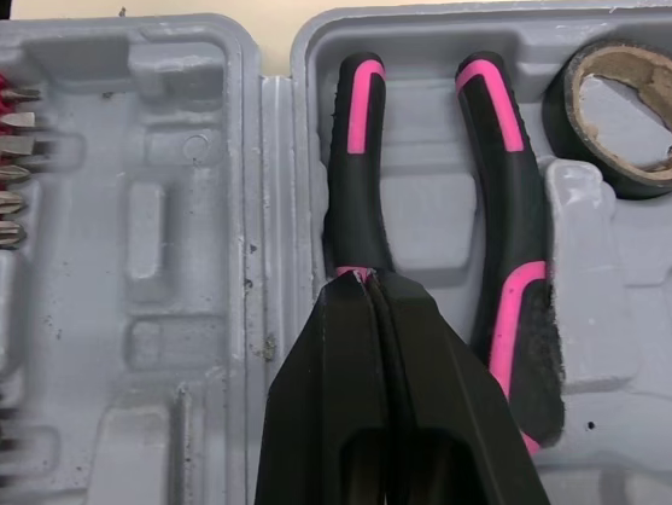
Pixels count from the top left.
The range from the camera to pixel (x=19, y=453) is 11 centimetres.
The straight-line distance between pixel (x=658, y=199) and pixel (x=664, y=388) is 5 centimetres.
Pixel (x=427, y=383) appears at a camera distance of 6 centimetres.
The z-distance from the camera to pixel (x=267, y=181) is 11 centimetres.
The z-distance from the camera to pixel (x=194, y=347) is 11 centimetres.
